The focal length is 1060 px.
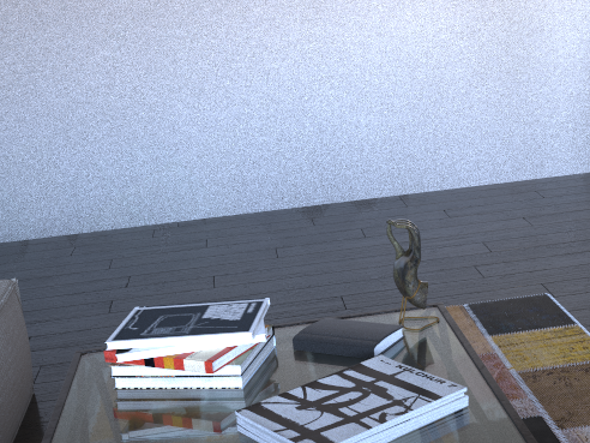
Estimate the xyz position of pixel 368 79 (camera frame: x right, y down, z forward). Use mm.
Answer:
(347, -664, 4979)

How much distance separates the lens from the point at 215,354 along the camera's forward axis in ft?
6.19

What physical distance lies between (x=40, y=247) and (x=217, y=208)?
818 mm

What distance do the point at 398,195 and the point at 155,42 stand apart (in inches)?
52.8

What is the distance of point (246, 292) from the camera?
152 inches

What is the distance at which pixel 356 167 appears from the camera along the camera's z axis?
5.07 metres

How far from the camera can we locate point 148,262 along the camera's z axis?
4.41m

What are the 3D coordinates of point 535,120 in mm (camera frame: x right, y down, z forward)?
(1164, -488, 5075)

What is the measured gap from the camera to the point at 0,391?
261 centimetres

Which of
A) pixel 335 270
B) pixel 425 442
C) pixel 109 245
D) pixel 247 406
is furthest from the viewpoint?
pixel 109 245

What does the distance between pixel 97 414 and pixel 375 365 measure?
1.59 ft

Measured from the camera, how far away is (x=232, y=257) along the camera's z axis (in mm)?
4334

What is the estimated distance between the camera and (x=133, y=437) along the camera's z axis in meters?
1.75

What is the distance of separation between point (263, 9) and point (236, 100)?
43 centimetres

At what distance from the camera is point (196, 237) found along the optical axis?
473 centimetres

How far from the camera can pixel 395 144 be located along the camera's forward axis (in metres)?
5.06

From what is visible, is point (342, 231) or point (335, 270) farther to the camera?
point (342, 231)

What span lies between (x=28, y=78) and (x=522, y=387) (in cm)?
298

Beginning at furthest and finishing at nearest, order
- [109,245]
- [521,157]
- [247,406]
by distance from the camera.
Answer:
[521,157], [109,245], [247,406]

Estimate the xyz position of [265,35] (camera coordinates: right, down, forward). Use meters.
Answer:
(-0.13, -0.85, 4.90)

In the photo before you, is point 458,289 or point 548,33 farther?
point 548,33

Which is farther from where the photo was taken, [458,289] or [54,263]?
[54,263]

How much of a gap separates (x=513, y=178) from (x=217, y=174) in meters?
1.43
